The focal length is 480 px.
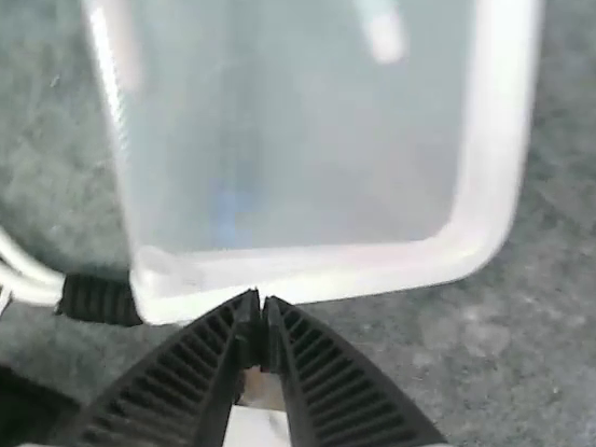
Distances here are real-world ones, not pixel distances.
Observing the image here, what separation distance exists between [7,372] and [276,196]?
0.468 feet

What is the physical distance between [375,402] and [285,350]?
0.025m

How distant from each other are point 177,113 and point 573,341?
18.2 cm

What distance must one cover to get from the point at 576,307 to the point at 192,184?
0.160m

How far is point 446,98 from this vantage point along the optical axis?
16.9cm

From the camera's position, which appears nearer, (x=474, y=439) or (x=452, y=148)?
(x=452, y=148)

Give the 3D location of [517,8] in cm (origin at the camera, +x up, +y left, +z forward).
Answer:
(7.0, -7.1, 16.0)

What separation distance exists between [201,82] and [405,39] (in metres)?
0.070

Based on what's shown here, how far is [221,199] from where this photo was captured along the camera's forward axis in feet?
0.596

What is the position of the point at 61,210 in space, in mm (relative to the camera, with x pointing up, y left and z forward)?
(5, 88, 182)

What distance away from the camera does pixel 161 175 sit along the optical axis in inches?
7.02

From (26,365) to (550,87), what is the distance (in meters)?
0.233

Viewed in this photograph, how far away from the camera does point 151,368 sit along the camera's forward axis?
98mm

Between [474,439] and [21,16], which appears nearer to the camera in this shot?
[21,16]

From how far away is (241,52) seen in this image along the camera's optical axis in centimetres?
16.4

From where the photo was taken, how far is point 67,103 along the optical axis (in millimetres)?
170

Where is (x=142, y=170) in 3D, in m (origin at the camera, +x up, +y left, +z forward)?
(0.019, 0.057, 0.178)

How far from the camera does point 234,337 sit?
11.4 centimetres

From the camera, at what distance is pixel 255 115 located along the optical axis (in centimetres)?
17.1

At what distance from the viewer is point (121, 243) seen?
0.187 m
